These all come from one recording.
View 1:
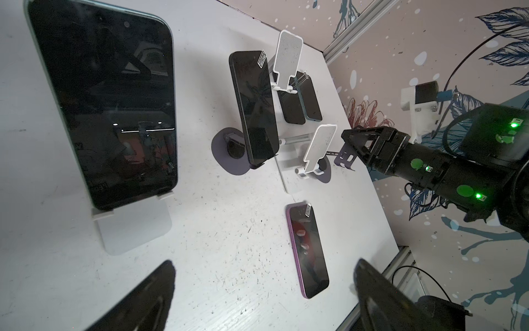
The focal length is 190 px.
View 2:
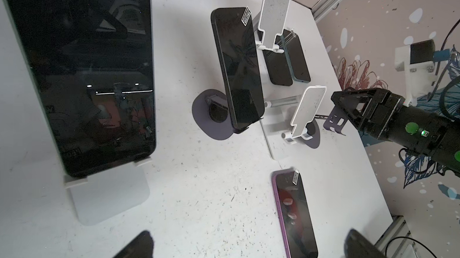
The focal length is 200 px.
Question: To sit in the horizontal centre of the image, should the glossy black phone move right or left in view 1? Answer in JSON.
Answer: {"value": "right"}

